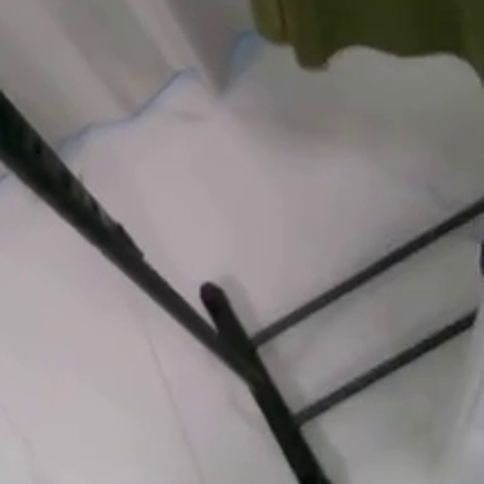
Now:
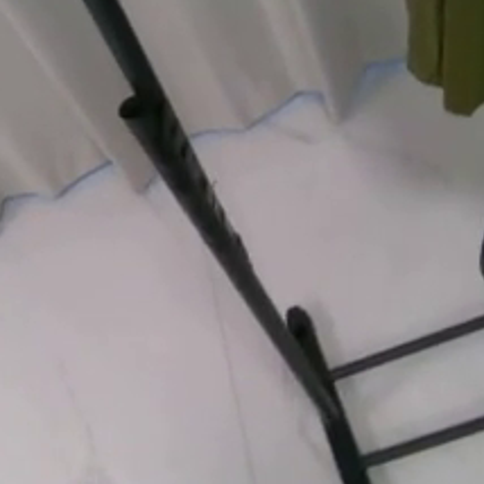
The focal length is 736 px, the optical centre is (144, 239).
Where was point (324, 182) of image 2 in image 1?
[216, 155]
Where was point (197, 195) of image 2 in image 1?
[62, 192]
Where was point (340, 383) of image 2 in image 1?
[261, 349]
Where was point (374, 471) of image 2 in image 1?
[307, 427]
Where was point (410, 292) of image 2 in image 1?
[313, 248]
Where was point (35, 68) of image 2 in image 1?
out of view
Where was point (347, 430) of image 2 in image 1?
[275, 393]
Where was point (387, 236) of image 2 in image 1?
[284, 197]
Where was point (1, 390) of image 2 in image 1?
out of view
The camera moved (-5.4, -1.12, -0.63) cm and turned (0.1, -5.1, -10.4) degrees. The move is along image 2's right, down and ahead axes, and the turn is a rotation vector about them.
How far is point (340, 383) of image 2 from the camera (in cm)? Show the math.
Same point in image 1: (261, 349)
Lens distortion: small
With the camera's turn undone = (261, 349) rotated by (-0.1, 5.1, 10.4) degrees = (307, 378)
Shift in x = 307 - 340 = -33 px
Pixels from centre = 307 - 144 = 163 px
Depth = (focal length × move right - pixels from centre × move ahead) / shift = (736 × (-5.4) - 163 × (-0.63)) / (-33) = (-3974.4 - (-102.69)) / (-33) = -3871.71 / (-33) = 117.3 cm
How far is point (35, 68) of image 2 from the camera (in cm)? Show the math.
Same point in image 1: out of view, so can't triangulate
Estimated depth ≈ 133.5 cm
